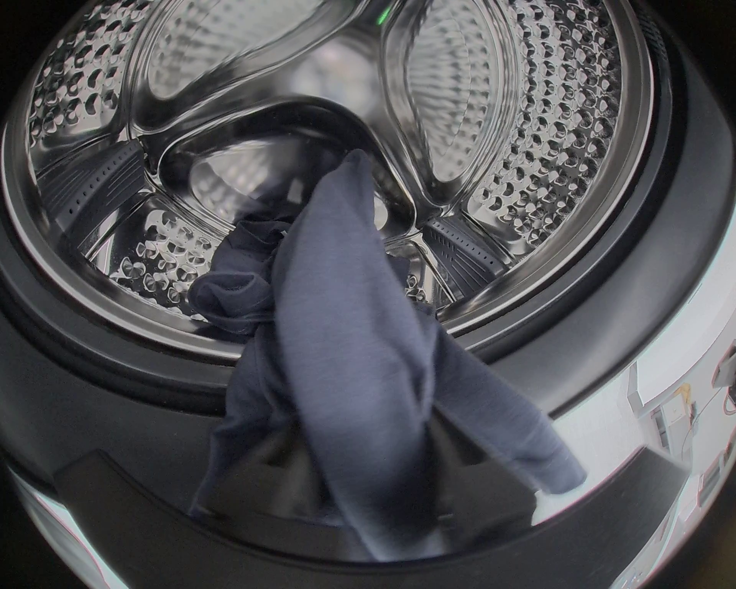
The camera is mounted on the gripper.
What's the camera's distance to point (492, 345)?
about 10.6 centimeters
Distance from point (437, 175) to point (239, 253)?
about 30.0 centimeters
Distance of point (467, 236) from camera < 40 centimeters?
yes
depth of point (516, 143)
about 19.6 centimeters
Is point (504, 147) out past 50 centimeters from the camera?
no
how far between point (516, 143) and point (467, 282)
about 22.3 centimeters
Please verify whether the lens is less than 15 centimeters from point (467, 282).
no
